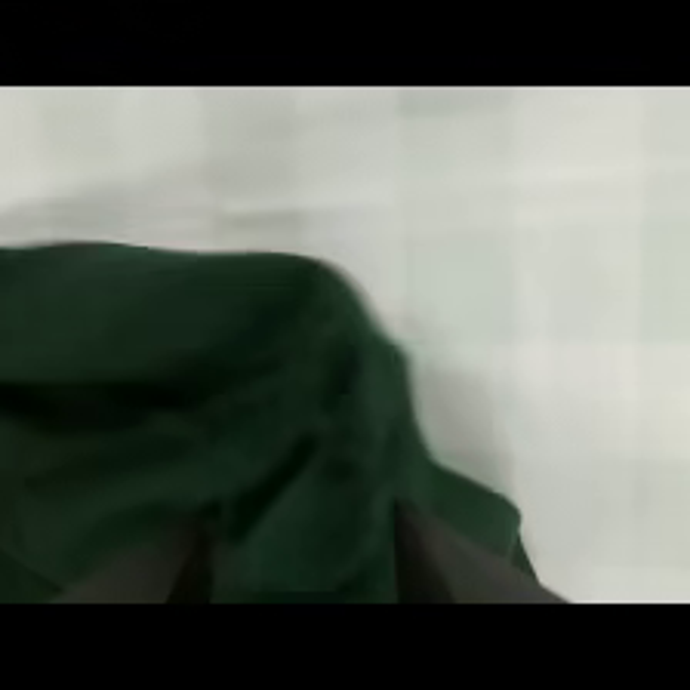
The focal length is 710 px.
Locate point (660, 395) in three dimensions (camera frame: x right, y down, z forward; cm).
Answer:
(12.4, 0.4, 24.2)

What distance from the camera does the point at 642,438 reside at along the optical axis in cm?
24.7

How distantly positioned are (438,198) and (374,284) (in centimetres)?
3.9

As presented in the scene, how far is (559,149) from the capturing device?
240 millimetres

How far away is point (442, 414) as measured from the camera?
0.270 metres

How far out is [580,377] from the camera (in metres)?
0.250

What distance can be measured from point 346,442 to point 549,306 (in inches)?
3.50

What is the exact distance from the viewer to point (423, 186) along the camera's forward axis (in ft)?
0.845

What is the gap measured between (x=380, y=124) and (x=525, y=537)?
163 millimetres

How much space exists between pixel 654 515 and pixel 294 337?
5.72 inches

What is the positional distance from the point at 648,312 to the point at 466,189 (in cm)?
7.5

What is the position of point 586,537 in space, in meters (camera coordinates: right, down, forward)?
(0.105, 0.056, 0.259)

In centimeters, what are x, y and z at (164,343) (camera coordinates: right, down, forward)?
(-5.4, -1.6, 28.3)

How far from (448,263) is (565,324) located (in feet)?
0.153

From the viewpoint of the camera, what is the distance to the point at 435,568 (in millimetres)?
155

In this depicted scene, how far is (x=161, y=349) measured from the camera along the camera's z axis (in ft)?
0.931

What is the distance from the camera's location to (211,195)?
0.940 ft

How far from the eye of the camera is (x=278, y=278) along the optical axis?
0.904 ft
